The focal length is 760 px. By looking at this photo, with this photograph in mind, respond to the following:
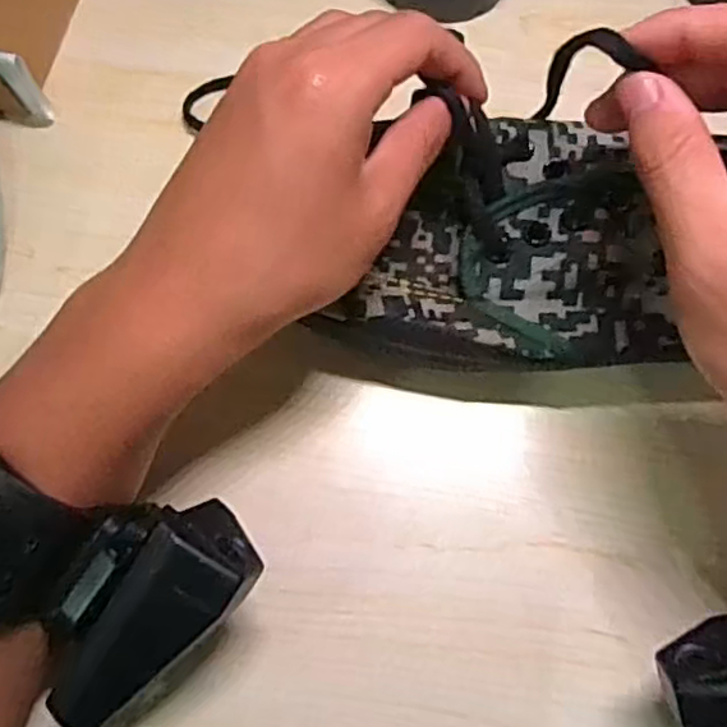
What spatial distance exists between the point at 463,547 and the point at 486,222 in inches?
4.64

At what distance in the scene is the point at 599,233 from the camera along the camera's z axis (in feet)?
0.859

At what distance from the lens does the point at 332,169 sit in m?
0.214

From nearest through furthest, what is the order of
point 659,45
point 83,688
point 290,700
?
1. point 659,45
2. point 83,688
3. point 290,700

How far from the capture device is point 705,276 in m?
0.191

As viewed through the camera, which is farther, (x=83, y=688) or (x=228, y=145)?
(x=83, y=688)

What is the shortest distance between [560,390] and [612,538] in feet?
0.187

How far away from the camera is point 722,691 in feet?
0.735

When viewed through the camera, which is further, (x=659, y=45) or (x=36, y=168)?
(x=36, y=168)

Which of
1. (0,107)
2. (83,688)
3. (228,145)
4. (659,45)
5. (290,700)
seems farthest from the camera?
(0,107)

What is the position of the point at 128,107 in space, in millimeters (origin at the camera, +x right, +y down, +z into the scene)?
(-118, -129, 360)

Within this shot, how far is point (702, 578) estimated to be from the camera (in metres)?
0.287

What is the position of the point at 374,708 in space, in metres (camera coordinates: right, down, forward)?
(0.003, 0.113, 0.283)

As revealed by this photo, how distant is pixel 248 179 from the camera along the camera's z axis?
0.211 metres

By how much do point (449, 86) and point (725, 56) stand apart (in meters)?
0.089

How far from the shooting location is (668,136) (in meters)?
0.194

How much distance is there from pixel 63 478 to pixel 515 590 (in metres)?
0.160

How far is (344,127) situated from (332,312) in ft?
0.275

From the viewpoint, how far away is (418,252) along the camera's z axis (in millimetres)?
297

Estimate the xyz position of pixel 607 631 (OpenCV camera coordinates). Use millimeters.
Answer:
(83, 88, 283)

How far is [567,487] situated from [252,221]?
0.160 metres

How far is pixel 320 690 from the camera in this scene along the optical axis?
0.285 m

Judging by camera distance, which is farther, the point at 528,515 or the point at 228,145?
the point at 528,515
